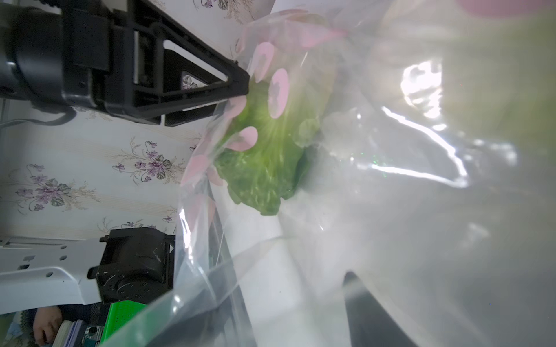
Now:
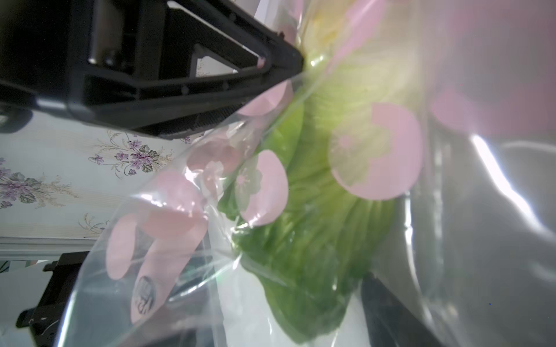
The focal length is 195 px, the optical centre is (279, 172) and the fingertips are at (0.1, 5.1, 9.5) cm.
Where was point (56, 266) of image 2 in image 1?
[108, 238]
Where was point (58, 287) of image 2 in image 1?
[111, 253]
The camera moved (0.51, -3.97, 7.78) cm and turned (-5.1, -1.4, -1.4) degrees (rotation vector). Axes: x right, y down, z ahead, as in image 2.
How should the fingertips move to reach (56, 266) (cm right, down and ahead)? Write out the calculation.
In image 1: (108, 238)
Lens distortion: small
With the camera's turn undone = (108, 238) rotated by (5.1, 1.4, 1.4) degrees = (119, 214)
Disparity in x = 119 − 56 = 63 px
Pixels from centre = 119 − 279 = -160 px
Depth = (focal length × move right − pixels from centre × move ahead) ÷ disparity = (195 × 0.51 − (-160) × 7.78) ÷ 63 = (99.45 − (-1244.8)) ÷ 63 = 1344.25 ÷ 63 = 21.3 cm
Right of the camera ≈ -24.4 cm
Down from the camera ≈ 9.6 cm
Offset = (right, down, depth) − fingertips = (-24.4, 9.6, 21.3) − (0.1, 5.1, 9.5) = (-24.5, 4.5, 11.8) cm
Would the fingertips close on that exact spot? no
